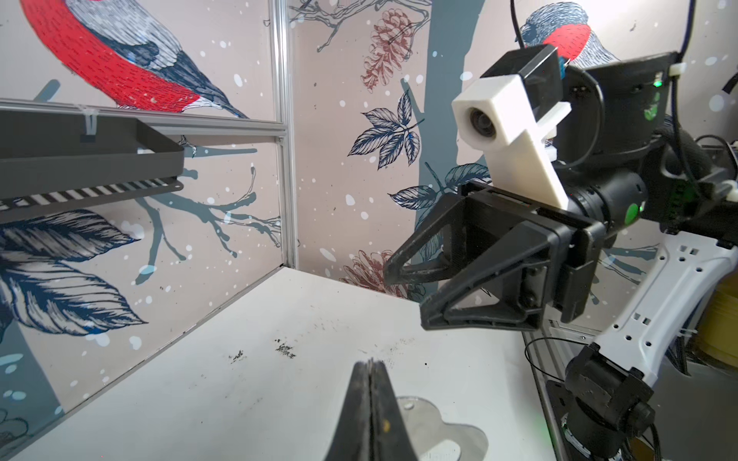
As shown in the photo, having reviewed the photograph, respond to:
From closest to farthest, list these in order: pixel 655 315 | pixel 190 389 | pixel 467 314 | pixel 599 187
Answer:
1. pixel 467 314
2. pixel 599 187
3. pixel 655 315
4. pixel 190 389

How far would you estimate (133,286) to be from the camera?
0.500 meters

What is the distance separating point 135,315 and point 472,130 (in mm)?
663

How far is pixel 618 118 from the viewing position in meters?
0.167

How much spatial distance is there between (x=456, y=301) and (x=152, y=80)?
2.055 feet

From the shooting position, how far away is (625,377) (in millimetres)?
339

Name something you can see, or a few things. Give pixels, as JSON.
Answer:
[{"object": "flat grey keyring", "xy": [439, 435]}]

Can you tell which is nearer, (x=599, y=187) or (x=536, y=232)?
(x=536, y=232)

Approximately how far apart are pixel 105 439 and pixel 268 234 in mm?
524

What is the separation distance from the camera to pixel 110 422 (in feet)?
1.297

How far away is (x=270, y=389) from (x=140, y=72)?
0.574m

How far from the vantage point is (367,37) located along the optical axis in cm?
63.0

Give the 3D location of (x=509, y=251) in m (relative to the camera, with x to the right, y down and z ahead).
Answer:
(0.078, 0.014, 0.143)

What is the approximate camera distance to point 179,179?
1.812ft

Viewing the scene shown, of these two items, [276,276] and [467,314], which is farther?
[276,276]

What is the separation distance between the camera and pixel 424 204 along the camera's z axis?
2.287ft

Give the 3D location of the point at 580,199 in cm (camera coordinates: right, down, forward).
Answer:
(14.9, -1.6, 18.1)

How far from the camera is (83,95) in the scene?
399 millimetres
